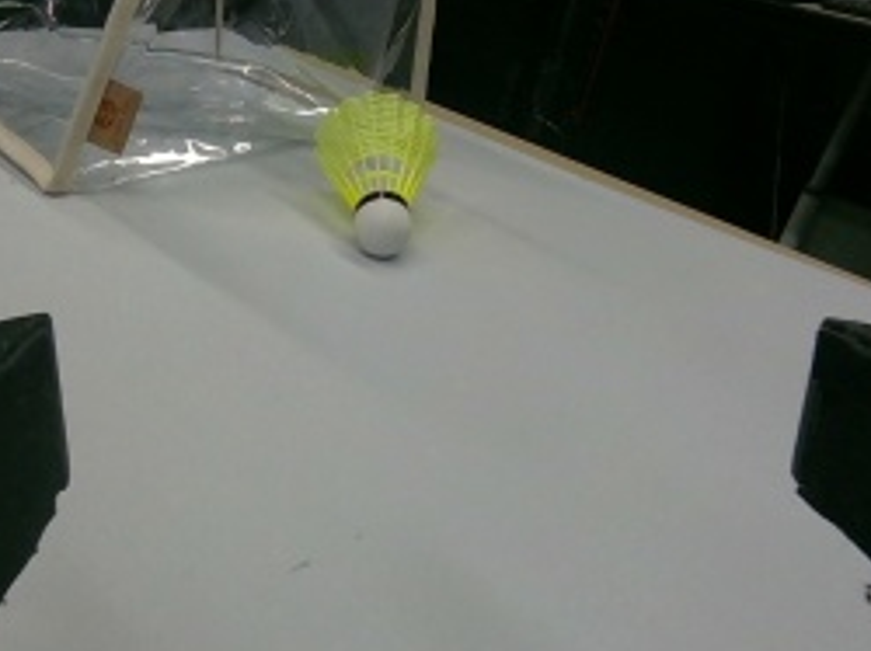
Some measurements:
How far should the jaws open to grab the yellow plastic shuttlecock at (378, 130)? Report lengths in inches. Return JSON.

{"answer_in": 2.0}

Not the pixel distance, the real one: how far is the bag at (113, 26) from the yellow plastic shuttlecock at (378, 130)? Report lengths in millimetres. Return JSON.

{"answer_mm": 130}

